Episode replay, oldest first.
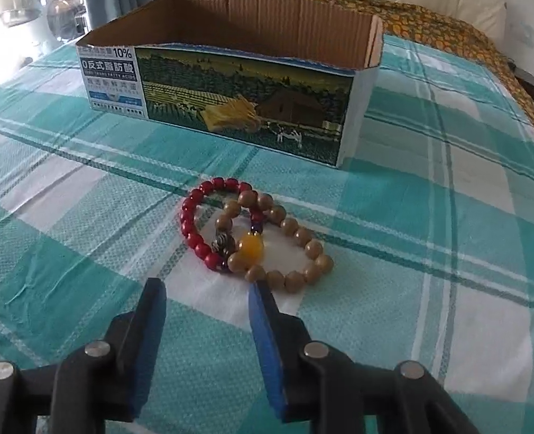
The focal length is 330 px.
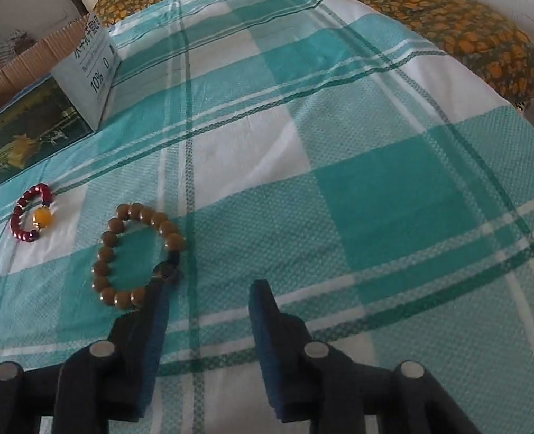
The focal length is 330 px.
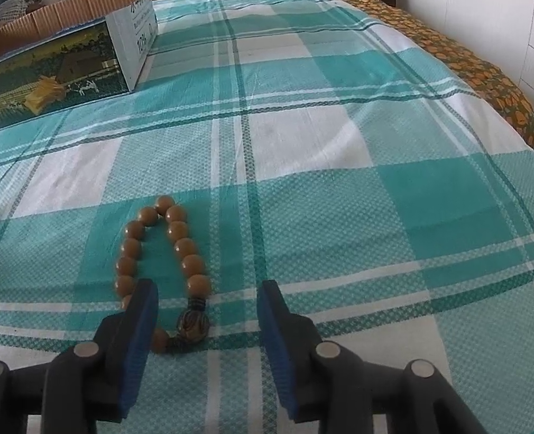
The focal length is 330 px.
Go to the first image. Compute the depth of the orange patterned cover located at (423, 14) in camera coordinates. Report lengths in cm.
162.9cm
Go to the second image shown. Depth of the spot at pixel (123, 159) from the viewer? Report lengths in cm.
25.4cm
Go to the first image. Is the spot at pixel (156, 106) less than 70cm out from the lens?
Yep
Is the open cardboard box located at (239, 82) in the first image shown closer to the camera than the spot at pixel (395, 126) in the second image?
Nope
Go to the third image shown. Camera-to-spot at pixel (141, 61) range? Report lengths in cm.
30.1cm
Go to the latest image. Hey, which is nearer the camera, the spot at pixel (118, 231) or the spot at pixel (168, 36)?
The spot at pixel (118, 231)
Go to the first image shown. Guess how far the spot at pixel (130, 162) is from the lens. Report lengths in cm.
25.3cm
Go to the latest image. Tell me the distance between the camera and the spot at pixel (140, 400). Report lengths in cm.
11.3cm
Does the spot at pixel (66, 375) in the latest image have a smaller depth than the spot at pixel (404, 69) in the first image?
Yep
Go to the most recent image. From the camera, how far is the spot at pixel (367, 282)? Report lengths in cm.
14.6cm
